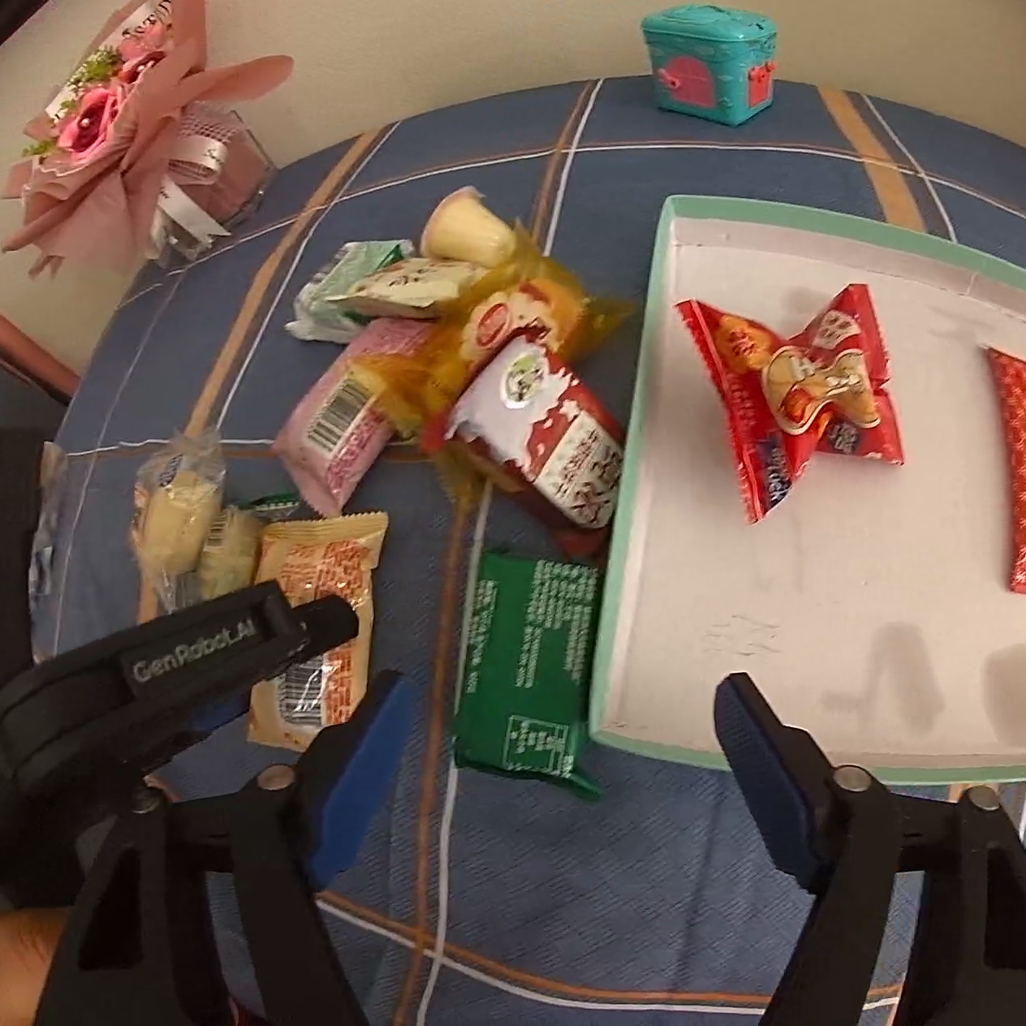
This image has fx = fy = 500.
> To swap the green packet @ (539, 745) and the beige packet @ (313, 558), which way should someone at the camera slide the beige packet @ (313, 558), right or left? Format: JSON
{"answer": "right"}
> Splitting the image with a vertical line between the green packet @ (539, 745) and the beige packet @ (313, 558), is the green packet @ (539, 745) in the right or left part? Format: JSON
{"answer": "right"}
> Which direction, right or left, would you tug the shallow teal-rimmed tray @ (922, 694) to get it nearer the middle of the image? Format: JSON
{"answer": "left"}
